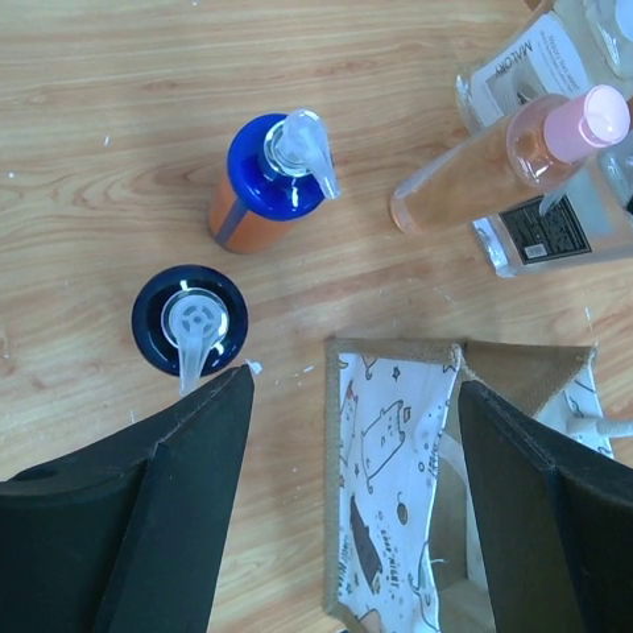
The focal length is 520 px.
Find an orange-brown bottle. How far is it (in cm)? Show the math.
Position in the image: (278, 177)
Edge pixels: (236, 136), (297, 219)
Size in pixels = √((297 - 236)² + (219 - 136)²) = 103 px
True size ≈ 5.0 cm
Distance from the camera = focal length · true size / size in pixels = 520 · 5.0 / 103 = 25.2 cm
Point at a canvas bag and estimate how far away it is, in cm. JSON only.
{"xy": [405, 570], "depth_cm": 29.3}
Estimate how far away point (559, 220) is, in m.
0.365
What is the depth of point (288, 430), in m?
0.400
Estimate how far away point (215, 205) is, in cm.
33.4
